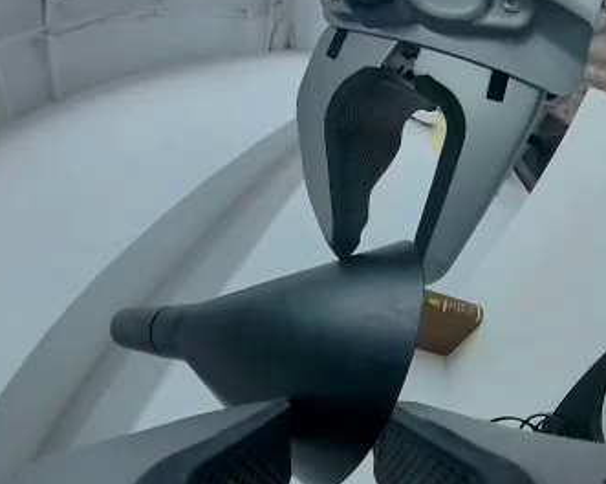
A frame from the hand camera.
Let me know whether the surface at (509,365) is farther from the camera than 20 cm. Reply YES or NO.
YES
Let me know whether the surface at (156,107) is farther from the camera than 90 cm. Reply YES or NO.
YES
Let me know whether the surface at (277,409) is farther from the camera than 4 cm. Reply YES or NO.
YES
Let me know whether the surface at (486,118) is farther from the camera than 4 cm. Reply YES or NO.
YES
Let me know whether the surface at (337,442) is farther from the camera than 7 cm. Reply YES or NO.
YES
